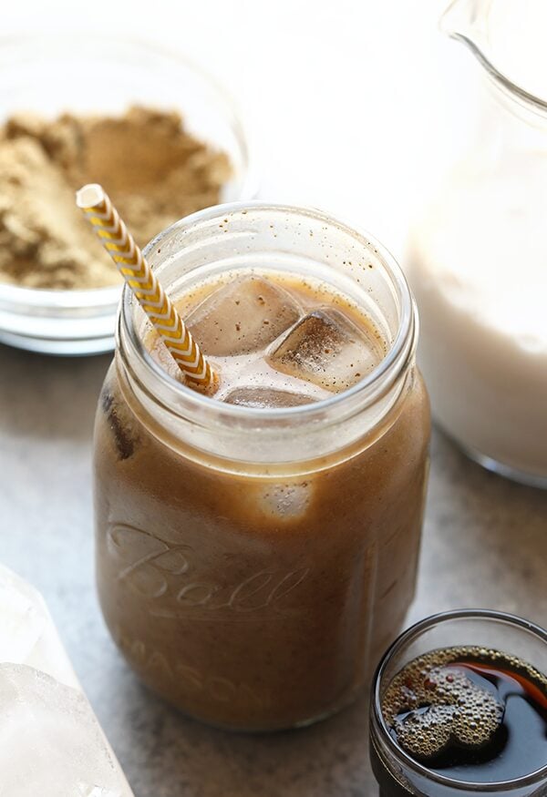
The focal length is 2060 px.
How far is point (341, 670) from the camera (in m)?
0.54
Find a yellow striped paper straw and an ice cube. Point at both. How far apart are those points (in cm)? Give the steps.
Yellow striped paper straw: pixel (145, 285), depth ≈ 47.9 cm
Ice cube: pixel (326, 351), depth ≈ 51.2 cm
Gap in the image plane ≈ 4.5 cm
Depth gap = 51.2 - 47.9 = 3.3 cm
Straight-line distance = √(gap in the image plane² + depth gap²) = √(4.5² + 3.3²) = 5.6 cm
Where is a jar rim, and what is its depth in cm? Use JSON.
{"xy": [301, 411], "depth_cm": 47.4}
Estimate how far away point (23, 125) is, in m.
0.68
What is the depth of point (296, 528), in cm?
49.5
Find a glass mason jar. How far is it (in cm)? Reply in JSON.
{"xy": [259, 495], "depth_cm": 49.0}
